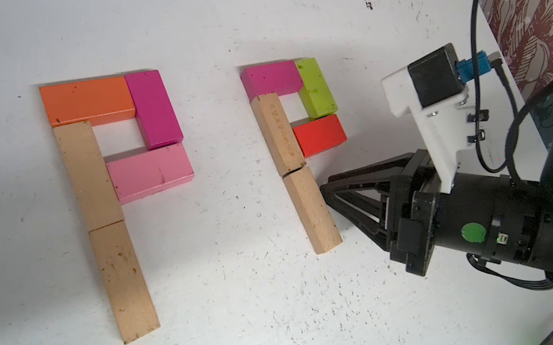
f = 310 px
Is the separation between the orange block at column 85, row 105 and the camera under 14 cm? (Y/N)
N
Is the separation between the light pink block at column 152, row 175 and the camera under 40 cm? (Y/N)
Y
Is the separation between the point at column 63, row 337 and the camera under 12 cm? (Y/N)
N
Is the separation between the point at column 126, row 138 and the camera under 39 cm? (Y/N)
Y
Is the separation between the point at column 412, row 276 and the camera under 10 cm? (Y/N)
N
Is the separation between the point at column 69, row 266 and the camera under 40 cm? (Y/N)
Y
